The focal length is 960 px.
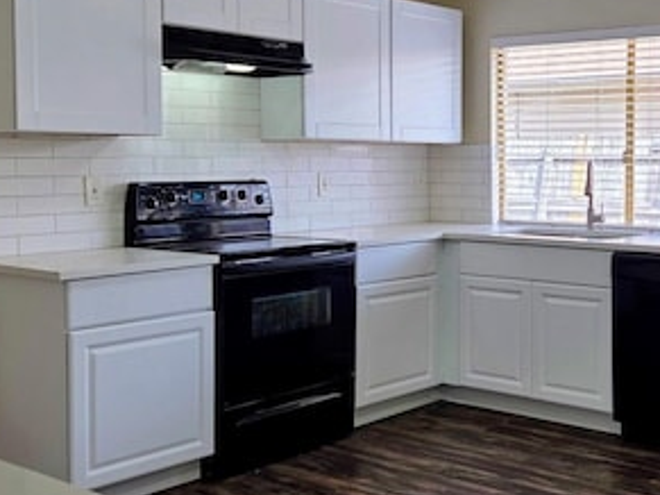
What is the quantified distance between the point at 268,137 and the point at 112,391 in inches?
62.9

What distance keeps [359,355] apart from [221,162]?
109 cm

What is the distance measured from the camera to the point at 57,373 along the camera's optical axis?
136 inches

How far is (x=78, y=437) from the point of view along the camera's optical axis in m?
3.45

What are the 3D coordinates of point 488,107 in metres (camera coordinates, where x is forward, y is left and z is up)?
(5.30, -0.89, 0.78)

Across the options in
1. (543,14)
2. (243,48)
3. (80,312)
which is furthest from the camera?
(543,14)

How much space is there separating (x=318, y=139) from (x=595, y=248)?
140cm

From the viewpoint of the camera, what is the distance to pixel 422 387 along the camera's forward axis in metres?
4.76

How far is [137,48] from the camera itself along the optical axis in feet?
12.6

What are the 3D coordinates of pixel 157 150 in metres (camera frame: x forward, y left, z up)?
(4.29, 0.73, 0.42)

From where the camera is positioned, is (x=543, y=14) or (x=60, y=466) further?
(x=543, y=14)

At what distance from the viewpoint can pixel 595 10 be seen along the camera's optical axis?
4.79 metres

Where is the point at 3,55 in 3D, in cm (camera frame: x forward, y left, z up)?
(355, 112, 67)

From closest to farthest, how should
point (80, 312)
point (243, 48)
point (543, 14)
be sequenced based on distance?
point (80, 312) → point (243, 48) → point (543, 14)

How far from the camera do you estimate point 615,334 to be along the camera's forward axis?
4.14 m

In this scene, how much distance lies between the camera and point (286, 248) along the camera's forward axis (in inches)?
158

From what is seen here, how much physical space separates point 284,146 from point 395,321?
102cm

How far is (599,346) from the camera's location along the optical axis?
13.8 feet

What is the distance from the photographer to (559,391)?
439cm

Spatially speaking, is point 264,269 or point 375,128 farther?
point 375,128

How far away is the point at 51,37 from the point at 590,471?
2.63 metres

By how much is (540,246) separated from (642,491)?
1276 millimetres

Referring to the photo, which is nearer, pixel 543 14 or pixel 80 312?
pixel 80 312
